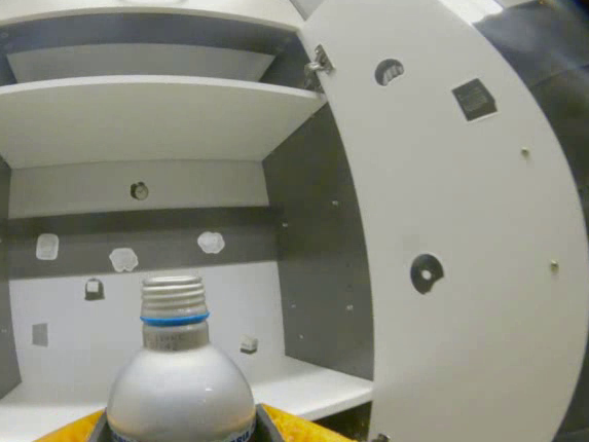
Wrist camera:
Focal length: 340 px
1. At what distance from the camera does the spot at pixel 281,417 appear (centimetres)?
12.0
2. From this vantage point, how far off is the spot at pixel 45,240 (centimetres)?
41.7
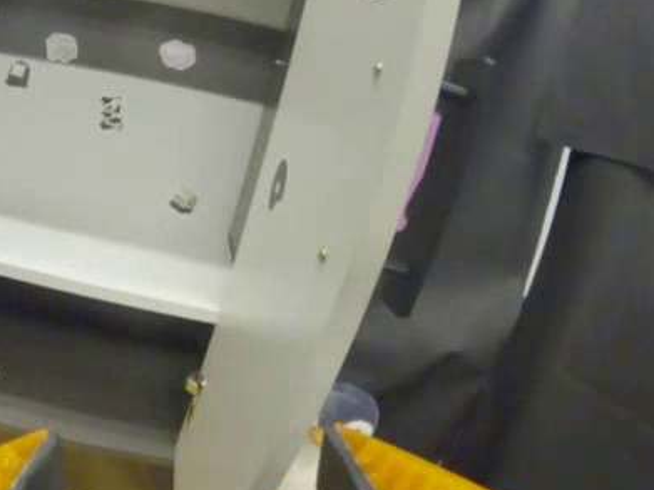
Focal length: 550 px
3. At what distance from the camera does the spot at pixel 340,47 appear (centimetres)?
31.0
4. From this vantage point, how far off is the spot at pixel 447,246 (centimetres)?
111.4
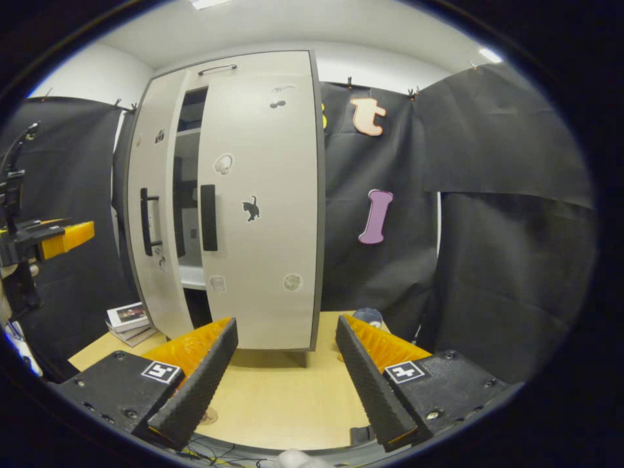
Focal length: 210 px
5. At what distance from the camera does the spot at pixel 401,173 appear (centimetres)?
94.6
6. From this vantage point, how far off is the spot at pixel 374,166 (centimetres)?
93.8
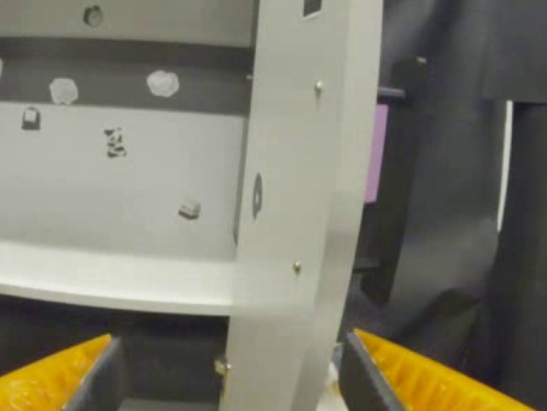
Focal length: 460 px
7. At what distance from the camera does the spot at pixel 38,209 appear (centimetres)?
64.4
8. From this vantage point, how far off is the spot at pixel 90,131 (centimetres)?
62.5
